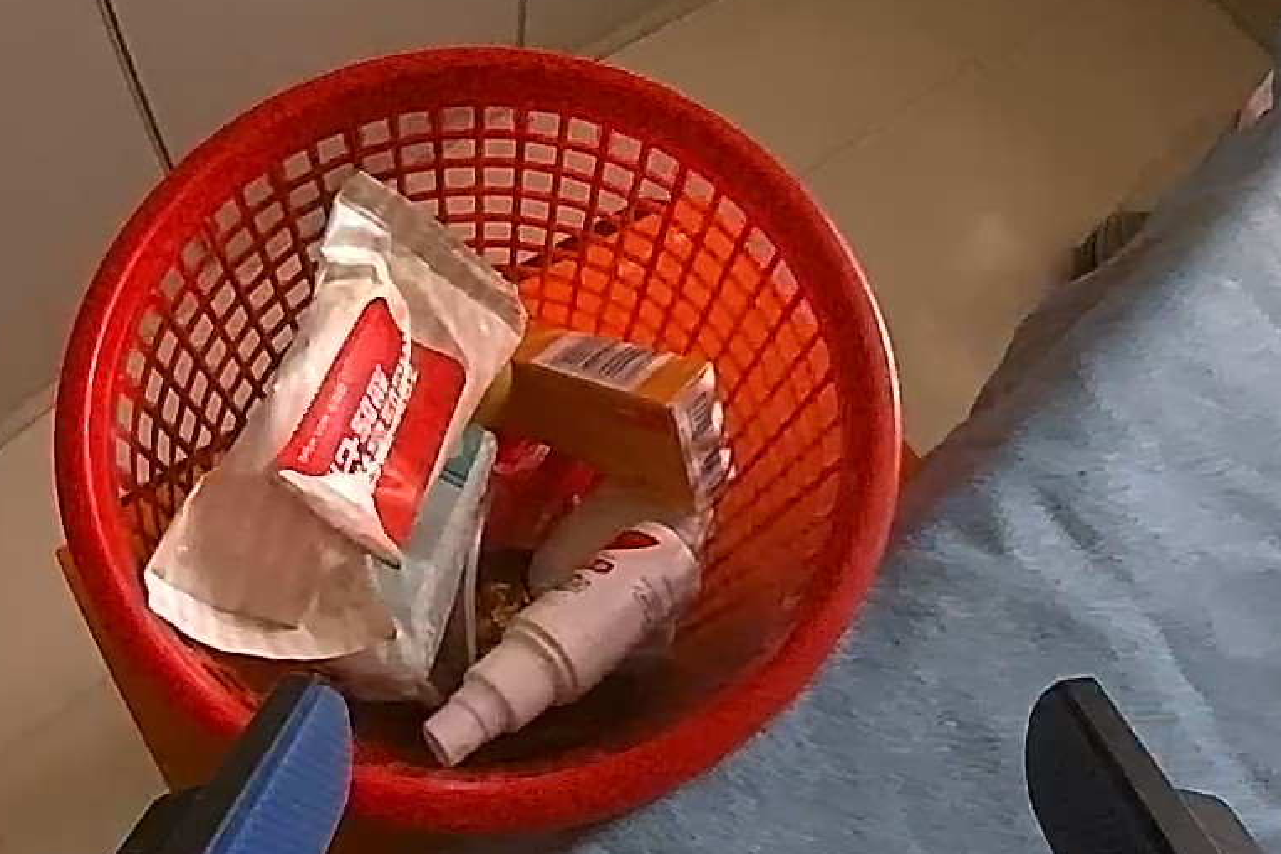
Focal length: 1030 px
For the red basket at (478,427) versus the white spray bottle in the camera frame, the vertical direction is up.
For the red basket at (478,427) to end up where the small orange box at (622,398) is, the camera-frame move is 4 cm to the right, 1 cm up and 3 cm forward.
